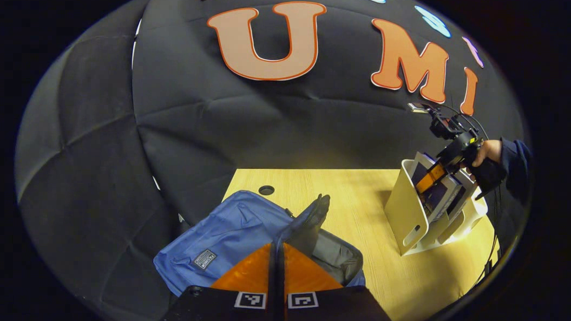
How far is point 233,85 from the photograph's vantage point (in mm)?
479

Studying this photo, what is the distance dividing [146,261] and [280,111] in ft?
2.645

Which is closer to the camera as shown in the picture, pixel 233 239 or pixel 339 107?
pixel 233 239

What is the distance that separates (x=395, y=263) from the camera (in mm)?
307

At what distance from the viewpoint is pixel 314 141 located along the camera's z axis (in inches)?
24.57

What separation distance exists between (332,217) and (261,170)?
36.5 cm

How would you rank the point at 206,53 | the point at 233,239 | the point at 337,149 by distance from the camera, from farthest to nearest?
1. the point at 337,149
2. the point at 206,53
3. the point at 233,239

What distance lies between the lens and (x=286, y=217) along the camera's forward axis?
0.355 m

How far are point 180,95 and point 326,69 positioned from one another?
452 millimetres

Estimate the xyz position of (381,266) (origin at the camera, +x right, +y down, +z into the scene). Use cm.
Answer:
(25.3, 29.1, 30.7)

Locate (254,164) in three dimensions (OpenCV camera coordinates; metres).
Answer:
(-0.129, 0.019, 0.704)

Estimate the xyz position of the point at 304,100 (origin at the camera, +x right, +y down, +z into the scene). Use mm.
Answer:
(64, -215, 519)

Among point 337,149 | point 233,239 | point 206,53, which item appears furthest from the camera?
point 337,149

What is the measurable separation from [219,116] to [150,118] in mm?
251

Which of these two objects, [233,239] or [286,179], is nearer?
[233,239]

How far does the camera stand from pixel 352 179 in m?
0.638

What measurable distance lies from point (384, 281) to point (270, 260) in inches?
15.31

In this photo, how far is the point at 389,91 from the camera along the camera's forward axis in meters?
0.457

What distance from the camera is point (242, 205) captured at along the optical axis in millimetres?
371

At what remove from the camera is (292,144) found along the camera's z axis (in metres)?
0.637

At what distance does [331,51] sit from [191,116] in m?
0.494

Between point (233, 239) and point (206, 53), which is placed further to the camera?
point (206, 53)

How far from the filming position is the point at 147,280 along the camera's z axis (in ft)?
1.102
